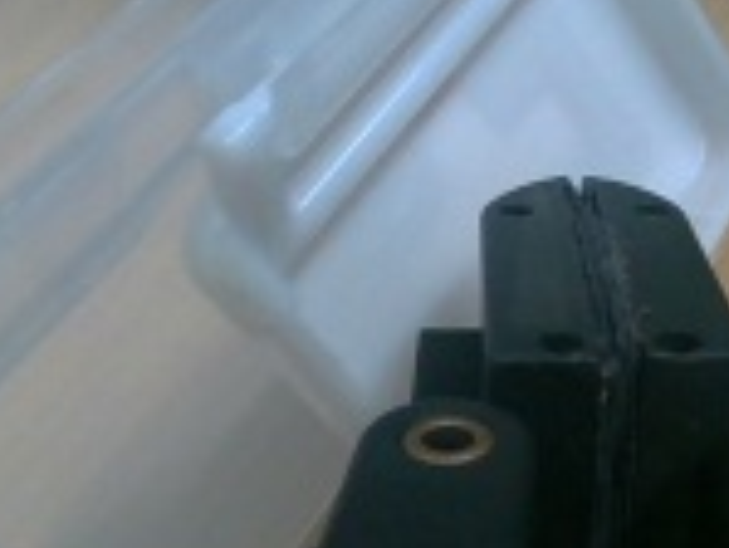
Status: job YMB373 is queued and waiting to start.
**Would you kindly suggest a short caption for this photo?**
Black gripper beside a clear plastic container

**Give the 3D distance separating point (393, 41) and the point at (491, 114).**
Approximately 0.5 inches

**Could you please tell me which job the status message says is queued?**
Job YMB373

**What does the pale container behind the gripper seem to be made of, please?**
It seems to be made of translucent plastic.

**Distance from camera: which is greater, the point at (491, 114) or point (521, 530)?**
The point at (491, 114)

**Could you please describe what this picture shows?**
A blurry close-up shows a black gripper in front of a translucent, whitish container with rounded edges, resting on a light brownish surface.

